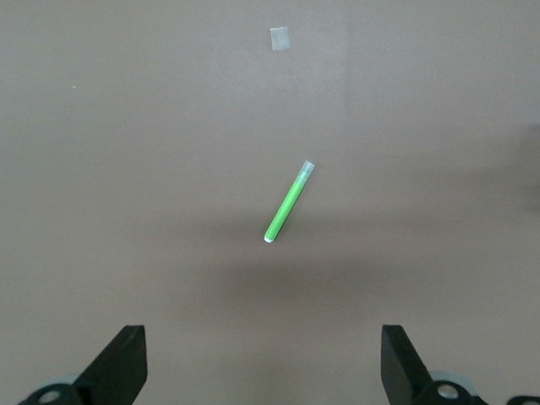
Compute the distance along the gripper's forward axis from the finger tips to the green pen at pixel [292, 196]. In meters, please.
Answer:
0.416 m
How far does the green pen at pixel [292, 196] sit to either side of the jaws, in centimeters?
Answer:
Right: 1.3 cm
